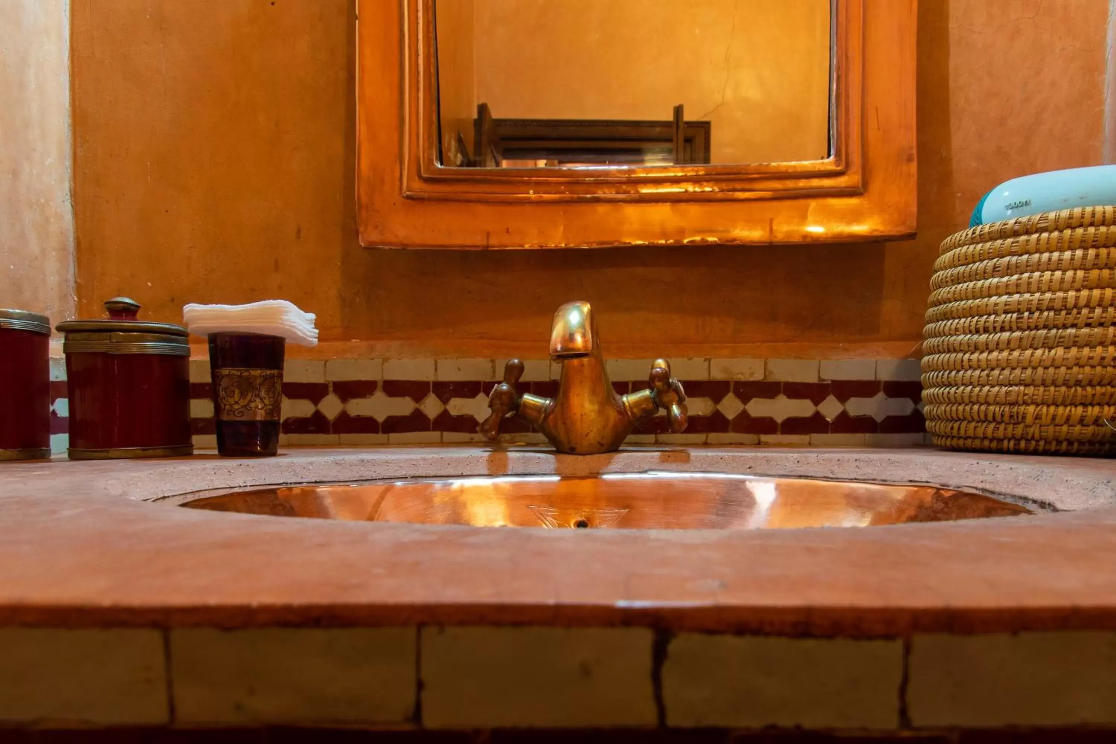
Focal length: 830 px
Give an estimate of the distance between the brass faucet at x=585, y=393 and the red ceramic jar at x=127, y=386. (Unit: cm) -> 38.6 cm.
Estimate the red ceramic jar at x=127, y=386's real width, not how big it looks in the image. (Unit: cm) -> 10.1 cm.
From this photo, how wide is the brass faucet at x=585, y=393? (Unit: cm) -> 17.0 cm.
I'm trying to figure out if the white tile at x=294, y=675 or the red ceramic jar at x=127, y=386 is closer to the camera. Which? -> The white tile.
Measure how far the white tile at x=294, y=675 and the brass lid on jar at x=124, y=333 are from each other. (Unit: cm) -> 49.6 cm.
